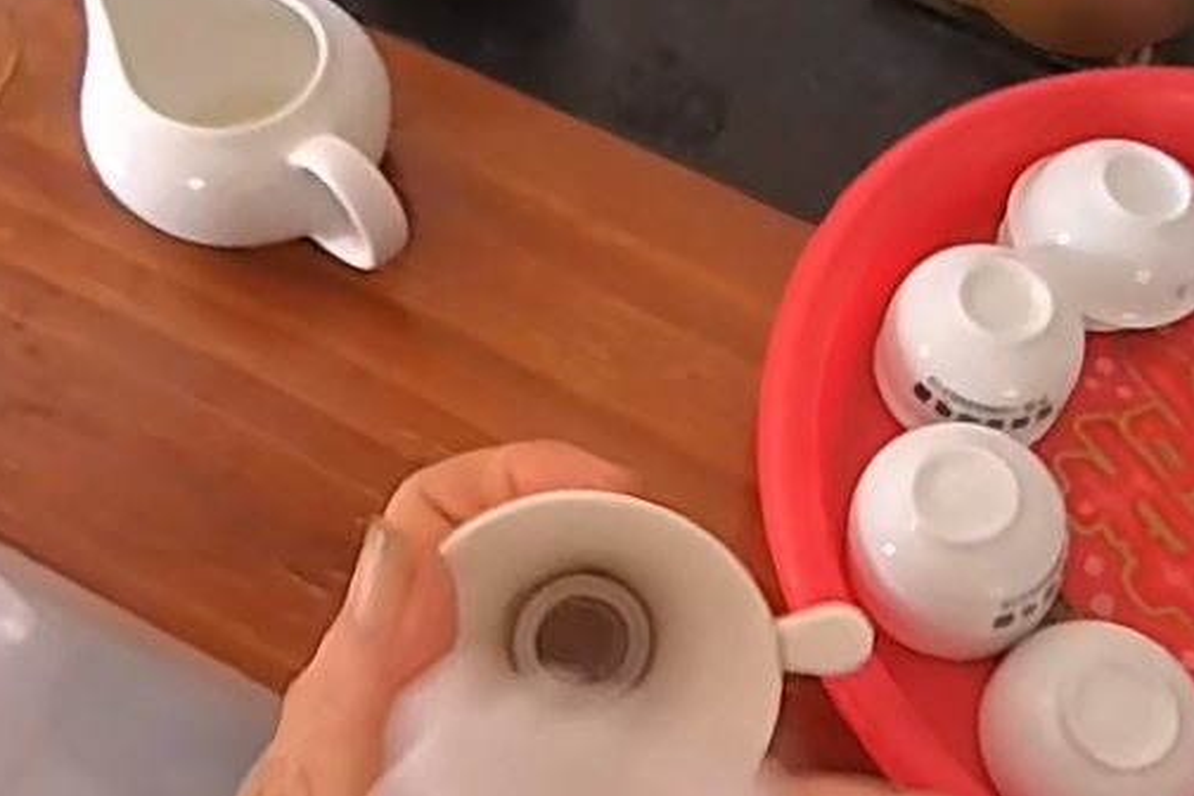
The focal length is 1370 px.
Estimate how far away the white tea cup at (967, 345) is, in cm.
37.3
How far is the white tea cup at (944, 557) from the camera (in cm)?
33.9
